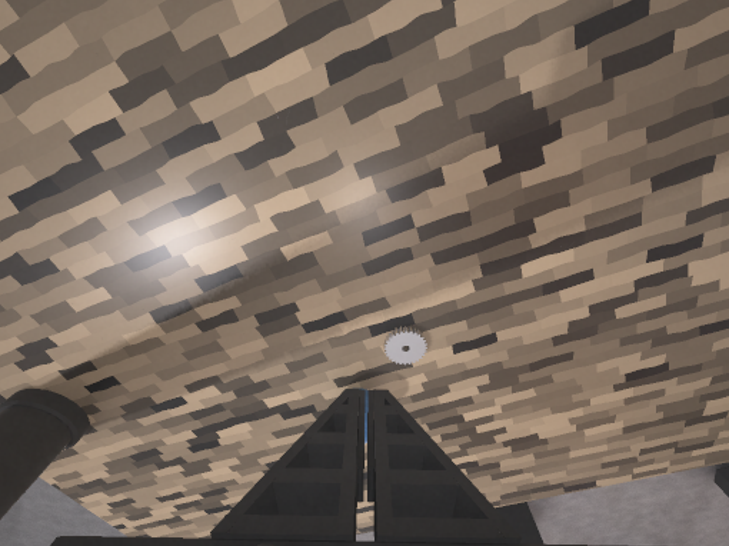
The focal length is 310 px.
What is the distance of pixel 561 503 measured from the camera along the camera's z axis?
1.57 metres

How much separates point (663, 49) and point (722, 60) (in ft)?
0.14

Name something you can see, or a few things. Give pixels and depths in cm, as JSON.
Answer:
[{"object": "gear", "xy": [405, 345], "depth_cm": 31.8}]

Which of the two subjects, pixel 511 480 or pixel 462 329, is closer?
pixel 462 329

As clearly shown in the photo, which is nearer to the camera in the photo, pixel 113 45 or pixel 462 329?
pixel 113 45

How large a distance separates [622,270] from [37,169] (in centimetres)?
51.1

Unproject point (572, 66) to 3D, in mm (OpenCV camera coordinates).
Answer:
(145, -144, 215)

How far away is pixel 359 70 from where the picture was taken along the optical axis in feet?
0.71

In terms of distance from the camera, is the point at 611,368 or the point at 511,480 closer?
the point at 611,368

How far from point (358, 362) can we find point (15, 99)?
35.4 cm

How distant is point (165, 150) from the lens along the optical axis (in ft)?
0.79

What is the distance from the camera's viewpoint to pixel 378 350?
333 millimetres

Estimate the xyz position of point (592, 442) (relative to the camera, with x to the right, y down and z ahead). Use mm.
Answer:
(297, 221, 402)

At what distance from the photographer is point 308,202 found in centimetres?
25.9

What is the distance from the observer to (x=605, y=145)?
23.8 centimetres

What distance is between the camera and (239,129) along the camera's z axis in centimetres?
23.4

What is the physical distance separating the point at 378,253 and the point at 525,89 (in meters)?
0.17

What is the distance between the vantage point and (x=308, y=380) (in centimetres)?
35.3
